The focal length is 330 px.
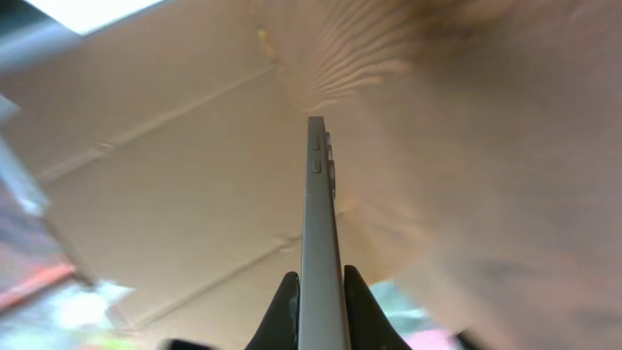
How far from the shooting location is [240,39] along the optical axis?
0.72 meters

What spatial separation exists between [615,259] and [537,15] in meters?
0.14

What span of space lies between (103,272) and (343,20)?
72.9cm

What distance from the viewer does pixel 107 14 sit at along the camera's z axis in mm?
636

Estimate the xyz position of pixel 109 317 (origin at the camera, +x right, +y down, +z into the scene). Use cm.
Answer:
(-45.5, 32.2, 73.7)

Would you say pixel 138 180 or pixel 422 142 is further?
pixel 138 180

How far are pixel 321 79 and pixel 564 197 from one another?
38.4 cm

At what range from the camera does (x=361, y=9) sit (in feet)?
0.99

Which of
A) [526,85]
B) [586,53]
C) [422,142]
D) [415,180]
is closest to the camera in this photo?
[586,53]

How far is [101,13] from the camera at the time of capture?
2.060 feet

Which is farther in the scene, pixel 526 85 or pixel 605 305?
pixel 605 305

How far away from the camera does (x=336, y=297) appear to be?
7.5 cm

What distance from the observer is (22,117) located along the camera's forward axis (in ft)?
2.15

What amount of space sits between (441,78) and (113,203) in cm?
71.3

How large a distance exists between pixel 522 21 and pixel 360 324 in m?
0.17

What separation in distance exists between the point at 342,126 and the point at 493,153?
318 mm

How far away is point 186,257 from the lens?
0.76 m

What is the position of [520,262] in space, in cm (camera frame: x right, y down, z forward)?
(17.0, 7.1, 26.6)

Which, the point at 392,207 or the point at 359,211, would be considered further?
the point at 359,211

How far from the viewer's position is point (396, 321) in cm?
90.2

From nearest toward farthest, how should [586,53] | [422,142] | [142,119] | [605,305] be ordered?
[586,53] → [605,305] → [422,142] → [142,119]

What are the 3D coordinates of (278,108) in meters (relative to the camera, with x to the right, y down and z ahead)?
(-0.075, -0.153, 0.756)

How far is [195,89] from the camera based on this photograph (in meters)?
0.71
